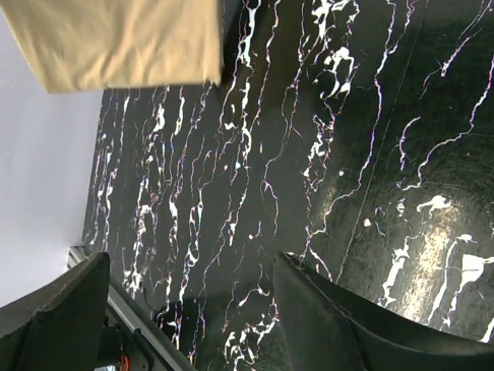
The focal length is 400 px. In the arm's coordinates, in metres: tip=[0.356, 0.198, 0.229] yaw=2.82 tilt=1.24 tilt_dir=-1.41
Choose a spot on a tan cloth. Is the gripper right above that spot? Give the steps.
Tan cloth: pixel (95, 23)
Where the gripper would land: (443, 257)
Error right in the image ~ -0.247 m
Error up in the image ~ 0.244 m
Image right, in the arm's axes = (cos(yaw), sin(yaw)) = (cos(2.82), sin(2.82)) = (-0.949, 0.316)
Image up, in the arm's axes = (-sin(yaw), cos(yaw)) = (-0.316, -0.949)
Move = error right * image right + error up * image up = -0.247 * (-0.949, 0.316) + 0.244 * (-0.316, -0.949) = (0.157, -0.310) m
Target = tip + move = (0.356, 0.198) + (0.157, -0.310) = (0.513, -0.112) m
Length of the move = sqrt(0.157**2 + (-0.310)**2) = 0.347 m
Lined up (within 0.02 m)? 0.347 >= 0.02, so no
